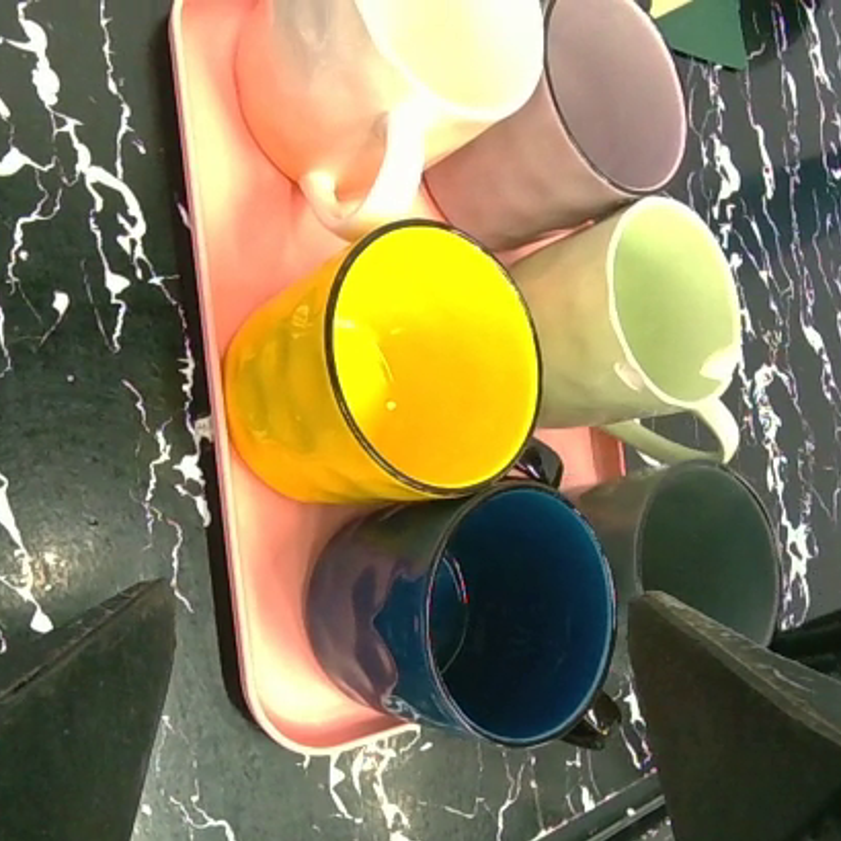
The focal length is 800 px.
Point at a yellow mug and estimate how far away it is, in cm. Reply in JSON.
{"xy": [382, 380], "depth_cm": 33.0}
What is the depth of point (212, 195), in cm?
30.2
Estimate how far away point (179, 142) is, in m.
0.299
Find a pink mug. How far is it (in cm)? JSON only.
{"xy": [597, 138], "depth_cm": 30.9}
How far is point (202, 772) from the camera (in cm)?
28.5
